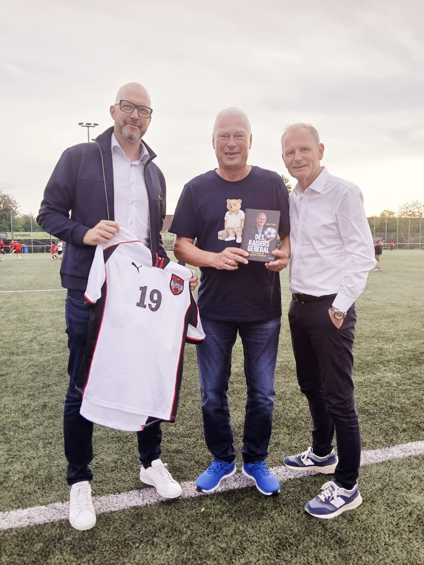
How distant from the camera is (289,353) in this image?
17.6 feet

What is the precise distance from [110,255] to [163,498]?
1.45m

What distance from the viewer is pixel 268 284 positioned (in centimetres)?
243

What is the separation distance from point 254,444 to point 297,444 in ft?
2.07

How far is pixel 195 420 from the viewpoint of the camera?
3432mm

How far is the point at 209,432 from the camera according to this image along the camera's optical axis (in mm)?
2539

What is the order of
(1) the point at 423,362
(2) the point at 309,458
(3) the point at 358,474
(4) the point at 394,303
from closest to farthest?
(3) the point at 358,474, (2) the point at 309,458, (1) the point at 423,362, (4) the point at 394,303

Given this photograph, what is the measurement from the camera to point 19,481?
253cm

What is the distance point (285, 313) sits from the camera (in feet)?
26.8

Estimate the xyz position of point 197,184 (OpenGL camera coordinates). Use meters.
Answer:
(-0.08, 0.59, -2.42)

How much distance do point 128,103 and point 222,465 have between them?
7.25 ft

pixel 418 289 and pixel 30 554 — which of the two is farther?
pixel 418 289

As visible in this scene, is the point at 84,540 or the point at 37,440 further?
the point at 37,440

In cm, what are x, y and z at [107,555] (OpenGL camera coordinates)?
(-50, -129, -192)

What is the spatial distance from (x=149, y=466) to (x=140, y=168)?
1819 millimetres

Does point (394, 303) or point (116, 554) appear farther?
point (394, 303)

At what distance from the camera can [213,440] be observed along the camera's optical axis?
8.33 feet

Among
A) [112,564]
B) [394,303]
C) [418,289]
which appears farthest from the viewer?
[418,289]

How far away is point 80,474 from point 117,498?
0.87 ft

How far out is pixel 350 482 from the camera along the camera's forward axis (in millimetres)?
2264

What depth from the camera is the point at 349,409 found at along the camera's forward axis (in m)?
2.22

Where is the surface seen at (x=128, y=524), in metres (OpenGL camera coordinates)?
(-0.44, -1.28, -2.14)

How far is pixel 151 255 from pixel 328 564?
172 cm
